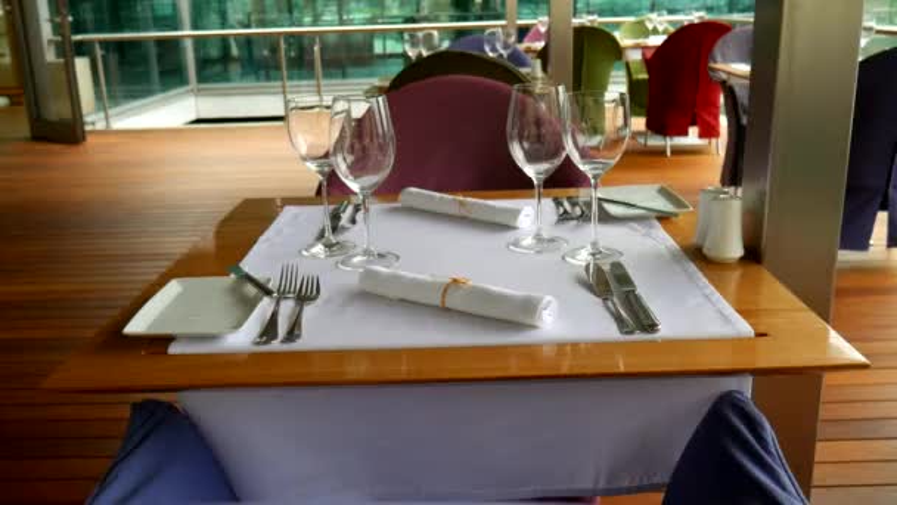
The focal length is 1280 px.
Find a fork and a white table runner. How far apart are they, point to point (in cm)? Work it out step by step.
Fork: at (278, 297), depth ≈ 152.1 cm
White table runner: at (483, 268), depth ≈ 159.5 cm
Offset across the image ≈ 24.9 cm
Depth offset = 159.5 - 152.1 = 7.4 cm
Distance = √(offset across the image² + depth offset²) = √(24.9² + 7.4²) = 26.0 cm
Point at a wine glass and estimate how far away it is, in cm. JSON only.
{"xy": [363, 163], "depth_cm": 162.4}
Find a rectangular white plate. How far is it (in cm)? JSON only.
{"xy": [195, 307], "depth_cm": 148.9}
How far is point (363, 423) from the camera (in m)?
1.42
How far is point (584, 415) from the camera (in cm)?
141.2
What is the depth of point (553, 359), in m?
1.33
